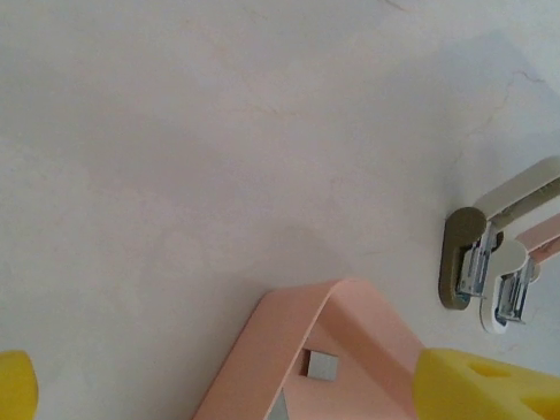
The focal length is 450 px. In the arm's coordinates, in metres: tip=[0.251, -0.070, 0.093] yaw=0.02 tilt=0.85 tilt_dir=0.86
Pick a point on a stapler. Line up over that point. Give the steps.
Stapler: at (509, 252)
Where the gripper would land: (84, 333)
Error right in the image ≈ 0.306 m
Error up in the image ≈ 0.031 m
Image right, in the arm's axes = (cos(yaw), sin(yaw)) = (cos(0.02), sin(0.02)) = (1.000, 0.020)
Image up, in the arm's axes = (-sin(yaw), cos(yaw)) = (-0.020, 1.000)
Move = error right * image right + error up * image up = 0.306 * (1.000, 0.020) + 0.031 * (-0.020, 1.000) = (0.305, 0.037) m
Target = tip + move = (0.251, -0.070) + (0.305, 0.037) = (0.556, -0.033) m
Length of the move = sqrt(0.305^2 + 0.037^2) = 0.307 m
Already lined up (within 0.02 m)? 0.307 >= 0.02, so no
